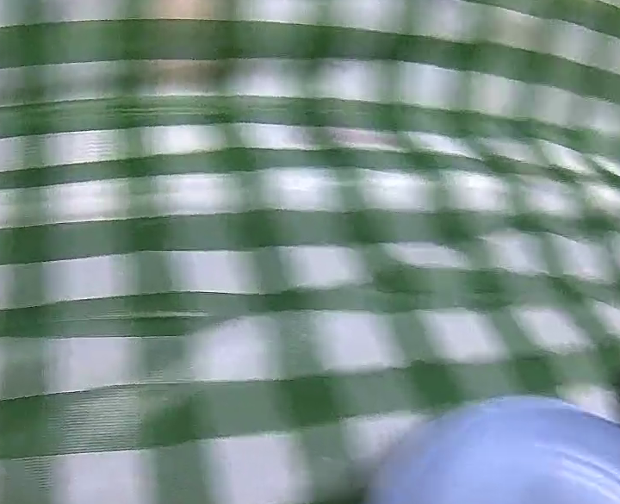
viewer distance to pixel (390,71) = 0.44 m
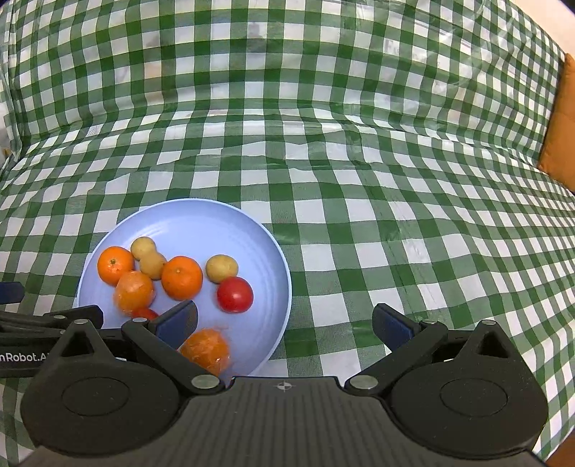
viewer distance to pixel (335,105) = 0.44 m
